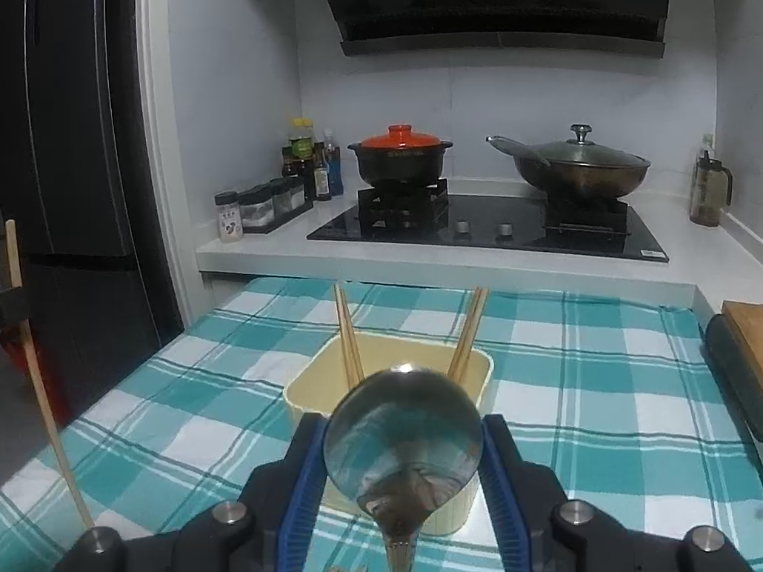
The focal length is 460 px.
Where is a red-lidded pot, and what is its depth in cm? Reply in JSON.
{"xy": [406, 157], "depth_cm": 98.2}
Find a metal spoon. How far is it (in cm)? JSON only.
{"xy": [406, 434], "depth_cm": 10.1}
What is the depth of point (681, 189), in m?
1.10
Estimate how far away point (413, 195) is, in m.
1.05
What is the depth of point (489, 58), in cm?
111.8
